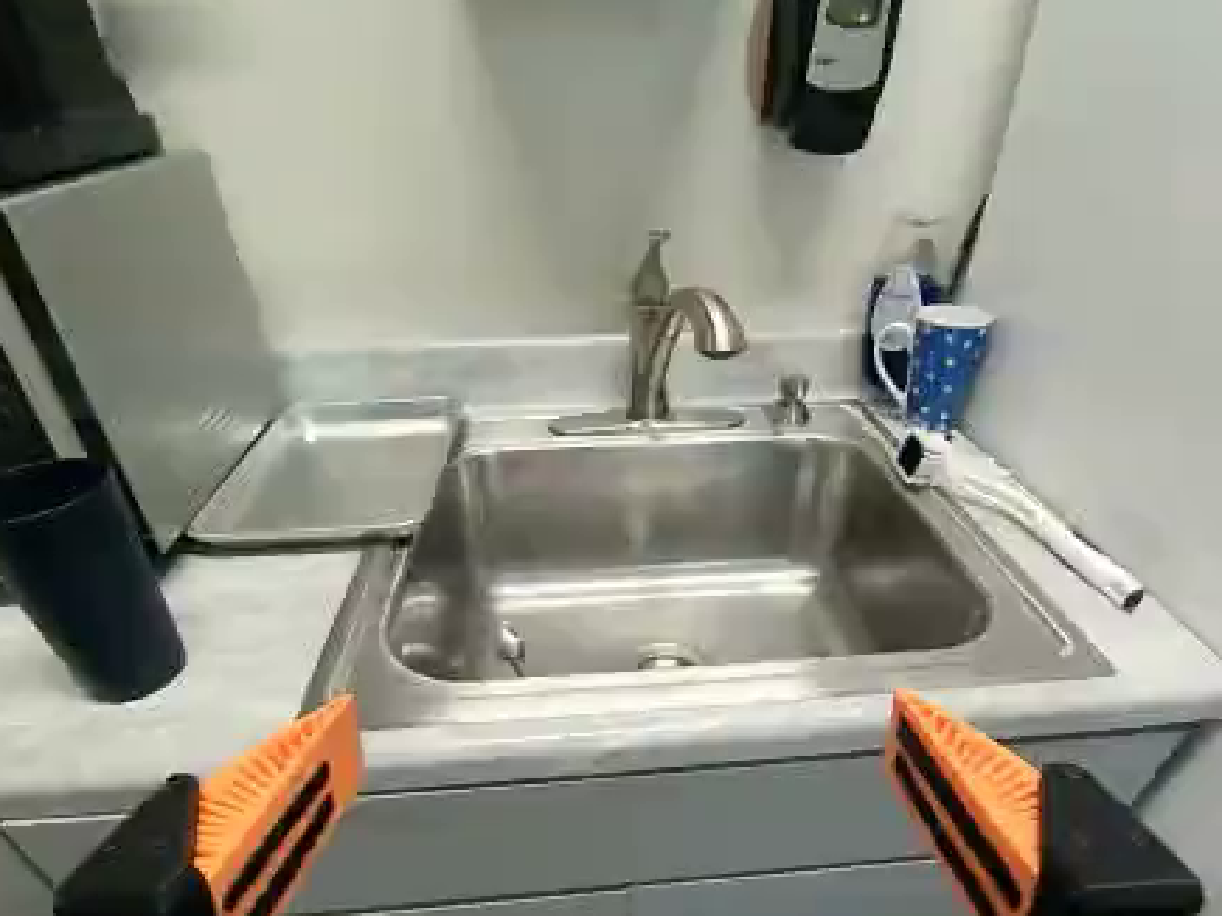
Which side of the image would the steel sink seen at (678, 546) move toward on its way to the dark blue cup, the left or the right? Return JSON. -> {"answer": "left"}
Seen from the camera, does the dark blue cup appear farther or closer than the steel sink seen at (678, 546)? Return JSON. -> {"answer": "closer"}
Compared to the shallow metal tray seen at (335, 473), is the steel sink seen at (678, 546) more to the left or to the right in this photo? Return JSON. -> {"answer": "right"}
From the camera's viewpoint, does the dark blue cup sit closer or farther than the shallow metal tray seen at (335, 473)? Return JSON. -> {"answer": "closer"}
